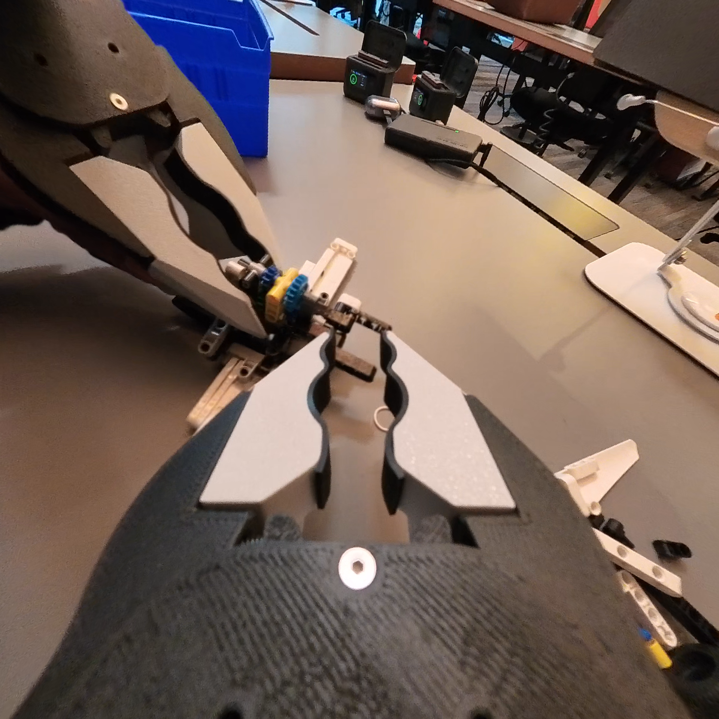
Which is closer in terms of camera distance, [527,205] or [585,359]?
[585,359]

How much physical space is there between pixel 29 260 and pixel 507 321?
0.368 metres

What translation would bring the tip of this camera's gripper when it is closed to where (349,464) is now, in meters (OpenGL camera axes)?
(-0.006, -0.074, -0.019)

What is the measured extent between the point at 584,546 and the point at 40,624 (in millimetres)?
188

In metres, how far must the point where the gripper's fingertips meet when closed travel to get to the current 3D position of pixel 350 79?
0.576

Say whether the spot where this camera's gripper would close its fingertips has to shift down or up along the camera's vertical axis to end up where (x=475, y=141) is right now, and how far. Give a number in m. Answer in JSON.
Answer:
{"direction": "up", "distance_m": 0.289}

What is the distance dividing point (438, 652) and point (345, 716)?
14mm

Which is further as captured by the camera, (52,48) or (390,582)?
(52,48)

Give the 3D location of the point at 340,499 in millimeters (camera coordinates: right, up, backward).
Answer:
(-10, -74, -160)

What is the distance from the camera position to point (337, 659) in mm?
41

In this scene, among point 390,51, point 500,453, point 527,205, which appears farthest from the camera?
point 390,51

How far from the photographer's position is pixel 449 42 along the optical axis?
179.8 cm

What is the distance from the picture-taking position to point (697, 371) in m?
0.271

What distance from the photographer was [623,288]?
0.320 metres

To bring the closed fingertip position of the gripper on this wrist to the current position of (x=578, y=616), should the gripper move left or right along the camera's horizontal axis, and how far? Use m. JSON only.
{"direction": "right", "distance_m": 0.032}

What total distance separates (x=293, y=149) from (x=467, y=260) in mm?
263

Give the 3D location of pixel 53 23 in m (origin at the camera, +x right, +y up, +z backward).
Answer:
(-0.115, 0.126, -0.113)

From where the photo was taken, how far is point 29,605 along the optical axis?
4.66 inches

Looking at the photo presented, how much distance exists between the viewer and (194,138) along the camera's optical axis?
15.1 cm

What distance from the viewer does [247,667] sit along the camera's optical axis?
4.0 cm

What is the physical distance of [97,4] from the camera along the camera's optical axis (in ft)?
0.405

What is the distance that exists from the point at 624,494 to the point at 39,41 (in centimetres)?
35.6

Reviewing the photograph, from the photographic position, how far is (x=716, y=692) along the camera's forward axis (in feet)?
0.388

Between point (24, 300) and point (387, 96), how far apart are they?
587 millimetres

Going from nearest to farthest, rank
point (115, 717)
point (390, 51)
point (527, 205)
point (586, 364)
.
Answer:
point (115, 717)
point (586, 364)
point (527, 205)
point (390, 51)

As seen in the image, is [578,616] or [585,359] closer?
[578,616]

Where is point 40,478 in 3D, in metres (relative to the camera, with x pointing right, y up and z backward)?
(-0.151, -0.056, -0.142)
